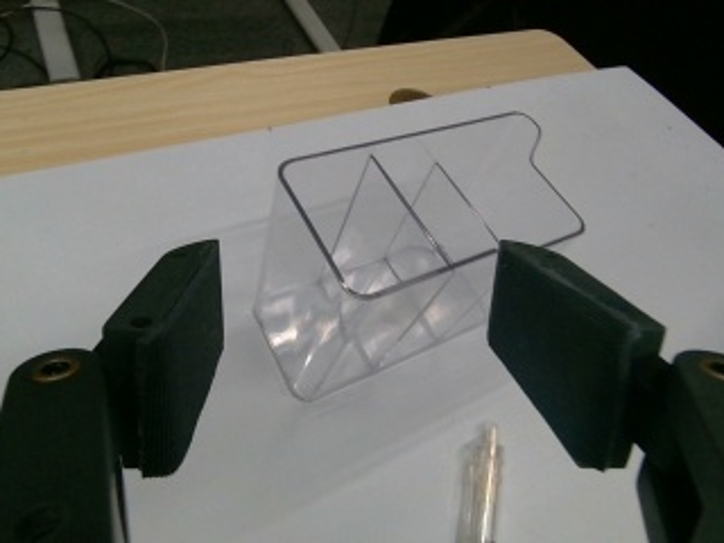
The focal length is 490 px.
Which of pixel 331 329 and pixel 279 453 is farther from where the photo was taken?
pixel 279 453

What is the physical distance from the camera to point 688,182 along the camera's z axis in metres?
0.425

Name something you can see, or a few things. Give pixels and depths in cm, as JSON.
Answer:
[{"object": "organiser", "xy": [410, 261], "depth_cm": 28.7}]

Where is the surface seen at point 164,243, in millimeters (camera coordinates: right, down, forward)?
(-108, -15, 259)

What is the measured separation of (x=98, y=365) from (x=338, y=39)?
63.75 inches

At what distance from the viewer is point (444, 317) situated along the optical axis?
225 mm

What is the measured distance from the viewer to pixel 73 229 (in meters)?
0.248

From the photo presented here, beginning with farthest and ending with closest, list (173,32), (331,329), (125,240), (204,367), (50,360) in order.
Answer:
(173,32)
(125,240)
(331,329)
(204,367)
(50,360)

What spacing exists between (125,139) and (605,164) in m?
0.365

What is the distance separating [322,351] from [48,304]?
14.0 centimetres

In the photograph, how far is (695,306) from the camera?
34.4 centimetres

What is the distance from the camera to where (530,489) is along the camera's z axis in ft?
0.787

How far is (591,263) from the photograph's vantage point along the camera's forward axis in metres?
0.339

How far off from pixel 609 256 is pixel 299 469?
0.256m

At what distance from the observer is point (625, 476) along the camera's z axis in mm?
258

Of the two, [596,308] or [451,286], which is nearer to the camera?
[596,308]

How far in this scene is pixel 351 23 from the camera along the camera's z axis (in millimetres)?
1581

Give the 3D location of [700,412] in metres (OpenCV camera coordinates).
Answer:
(0.042, 0.018, 0.064)
